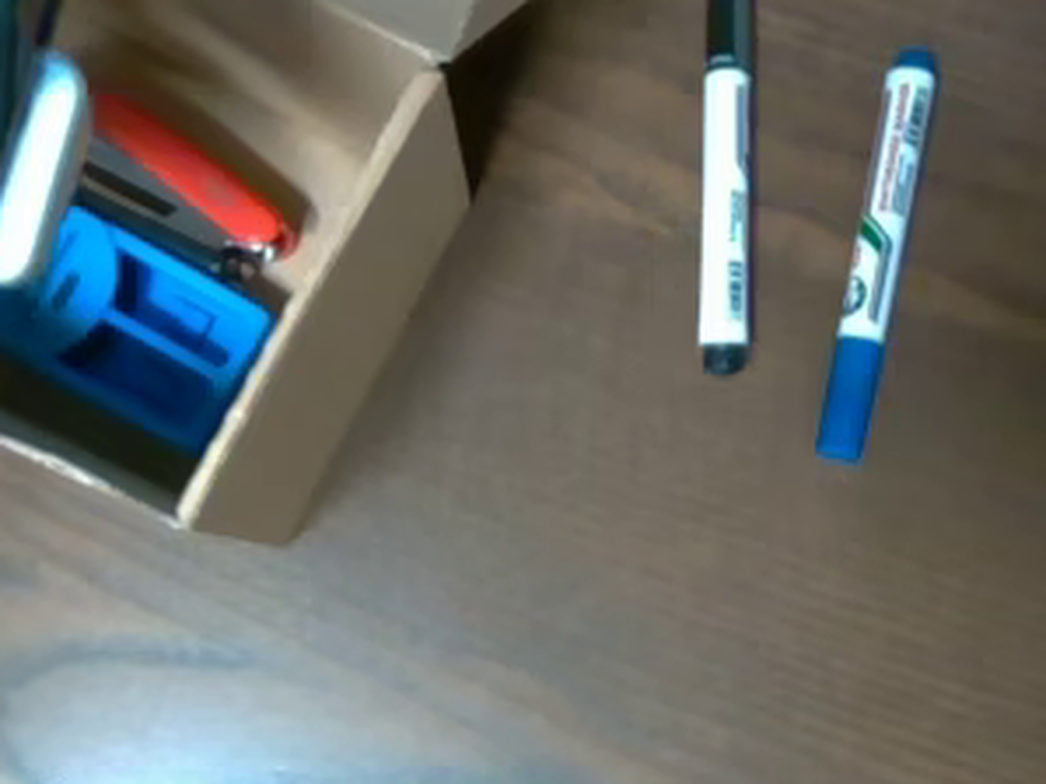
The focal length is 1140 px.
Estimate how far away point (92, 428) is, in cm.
37.2
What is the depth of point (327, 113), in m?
0.36
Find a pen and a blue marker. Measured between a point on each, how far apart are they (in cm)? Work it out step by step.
Pen: at (725, 215), depth ≈ 36.8 cm
Blue marker: at (911, 82), depth ≈ 37.1 cm
Offset in the image plane ≈ 7.6 cm
Depth offset = 37.1 − 36.8 = 0.3 cm
Total distance = √(offset in the image plane² + depth offset²) = √(7.6² + 0.3²) = 7.6 cm
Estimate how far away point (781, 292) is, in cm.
38.0
